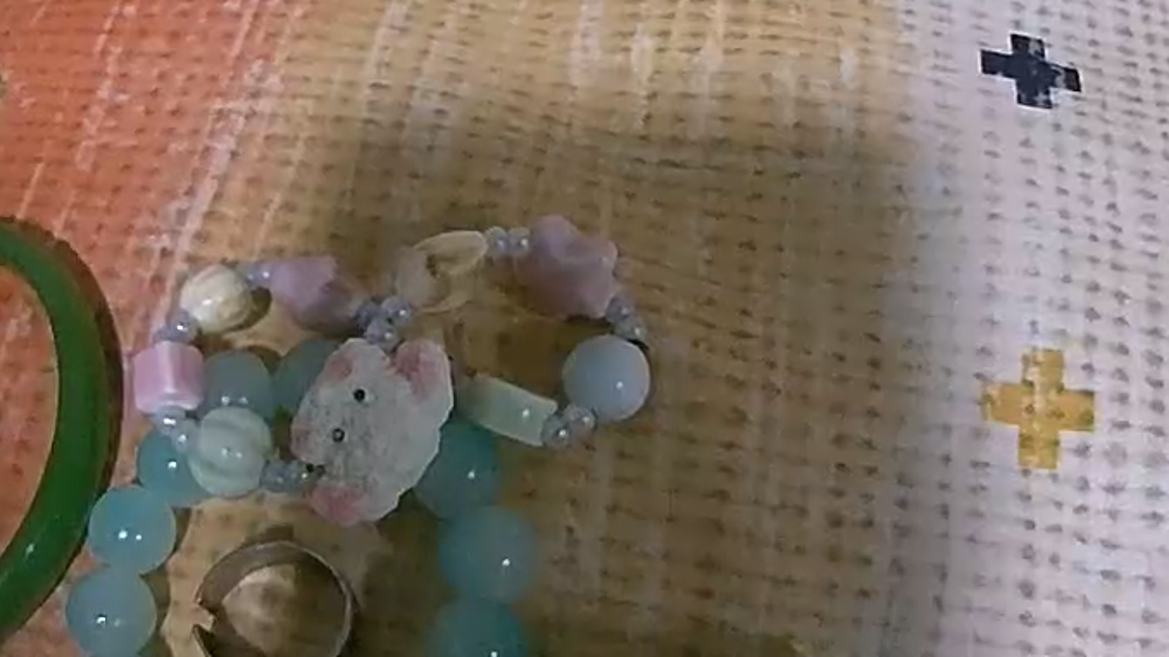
**Question:** What's the z-distance of the animal charm near <380, 407> from the camera?
1: 12 cm 2: 6 cm
**Answer:** 1

